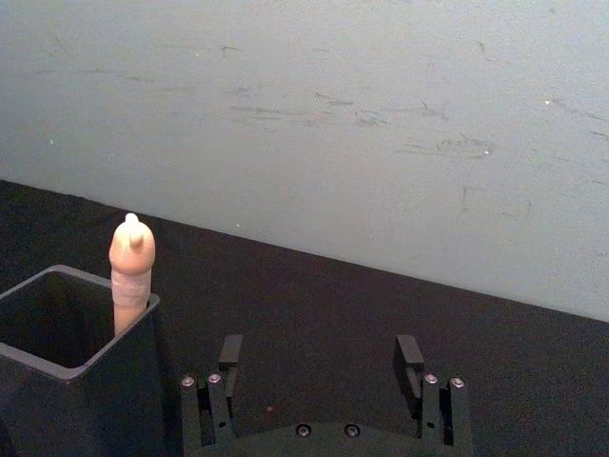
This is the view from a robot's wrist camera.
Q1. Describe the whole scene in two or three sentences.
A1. A dark square container stands at the left on a black surface, with a tan, rounded-ended object sticking up out of it. Behind is a plain grey wall with dark scuff marks. The black jaws of a gripper reach in from the bottom edge.

Q2. Find the depth of the surface at (317,238). A rough figure will do. Use a full sentence.
A2. Measured from the camera, the surface at (317,238) is 46 cm away.

Q3. Is the spot at (131,271) nearer to the camera than the surface at (496,278), or the other way round? Use a full sentence.
A3. Between the surface at (496,278) and the spot at (131,271), the one closer to the camera is the spot at (131,271).

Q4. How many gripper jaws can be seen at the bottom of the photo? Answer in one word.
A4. Two

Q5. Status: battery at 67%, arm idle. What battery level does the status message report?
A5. 67%

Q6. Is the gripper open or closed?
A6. The gripper is open, with a wide gap between its jaws.

